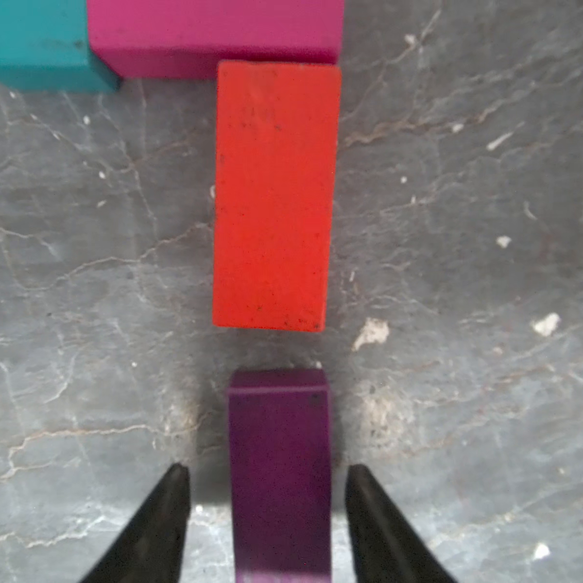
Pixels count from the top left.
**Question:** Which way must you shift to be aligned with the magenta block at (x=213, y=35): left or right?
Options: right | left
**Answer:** left

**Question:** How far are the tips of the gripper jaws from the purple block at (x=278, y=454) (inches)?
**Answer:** 0.5 inches

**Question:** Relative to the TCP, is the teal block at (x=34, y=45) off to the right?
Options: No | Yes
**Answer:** No

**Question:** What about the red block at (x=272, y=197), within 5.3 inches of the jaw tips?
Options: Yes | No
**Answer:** Yes

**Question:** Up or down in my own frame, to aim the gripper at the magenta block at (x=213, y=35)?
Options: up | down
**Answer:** up

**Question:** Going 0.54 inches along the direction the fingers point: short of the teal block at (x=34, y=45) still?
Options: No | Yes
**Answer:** Yes

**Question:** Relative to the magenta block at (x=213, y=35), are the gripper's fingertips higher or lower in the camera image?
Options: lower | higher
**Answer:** lower

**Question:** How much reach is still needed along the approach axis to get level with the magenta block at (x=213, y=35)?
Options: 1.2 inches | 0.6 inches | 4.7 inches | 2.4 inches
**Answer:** 1.2 inches

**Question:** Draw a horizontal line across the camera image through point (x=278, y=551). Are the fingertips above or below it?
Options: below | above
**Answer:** above

